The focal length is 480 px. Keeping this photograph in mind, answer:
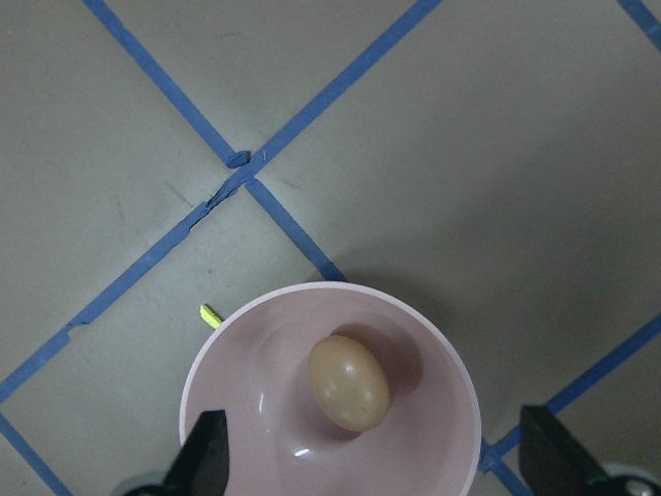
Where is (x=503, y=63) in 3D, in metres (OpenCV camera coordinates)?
(0.096, -0.104, 0.271)

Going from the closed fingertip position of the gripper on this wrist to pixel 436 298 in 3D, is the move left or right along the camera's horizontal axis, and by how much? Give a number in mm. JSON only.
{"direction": "right", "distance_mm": 48}

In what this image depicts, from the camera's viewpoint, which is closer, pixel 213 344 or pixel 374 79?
pixel 213 344

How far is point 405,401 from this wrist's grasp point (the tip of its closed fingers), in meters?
0.121

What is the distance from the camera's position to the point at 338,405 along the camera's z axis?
255 mm

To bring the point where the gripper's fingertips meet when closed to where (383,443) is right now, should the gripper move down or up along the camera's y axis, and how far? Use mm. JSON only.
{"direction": "down", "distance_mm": 55}

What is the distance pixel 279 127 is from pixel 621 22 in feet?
0.662

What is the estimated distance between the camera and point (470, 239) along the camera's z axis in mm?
279

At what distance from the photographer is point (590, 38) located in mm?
268

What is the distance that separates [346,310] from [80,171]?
0.180 m

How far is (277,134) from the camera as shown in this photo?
0.279 meters

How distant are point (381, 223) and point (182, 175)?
0.122 meters

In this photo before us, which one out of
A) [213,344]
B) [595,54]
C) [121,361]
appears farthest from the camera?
[121,361]

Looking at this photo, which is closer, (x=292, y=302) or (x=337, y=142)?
(x=292, y=302)

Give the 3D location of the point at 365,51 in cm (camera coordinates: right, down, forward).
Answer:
(1.7, -11.3, 27.4)

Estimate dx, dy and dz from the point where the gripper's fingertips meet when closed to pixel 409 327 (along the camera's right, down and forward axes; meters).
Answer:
(0.027, -0.017, 0.088)

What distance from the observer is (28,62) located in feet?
0.930

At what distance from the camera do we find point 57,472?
11.85 inches

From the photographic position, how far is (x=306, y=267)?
28.4 centimetres

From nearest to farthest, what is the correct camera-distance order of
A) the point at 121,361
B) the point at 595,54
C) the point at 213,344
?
the point at 213,344
the point at 595,54
the point at 121,361

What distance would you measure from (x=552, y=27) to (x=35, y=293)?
13.54 inches

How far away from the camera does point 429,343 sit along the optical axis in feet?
0.800

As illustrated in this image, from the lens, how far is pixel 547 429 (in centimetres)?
12.9

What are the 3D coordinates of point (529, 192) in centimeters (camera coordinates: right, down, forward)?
(11.2, -3.1, 27.6)

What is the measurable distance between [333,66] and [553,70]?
0.410 ft

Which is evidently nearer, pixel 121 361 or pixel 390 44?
pixel 390 44

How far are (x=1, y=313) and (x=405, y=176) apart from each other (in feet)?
0.859
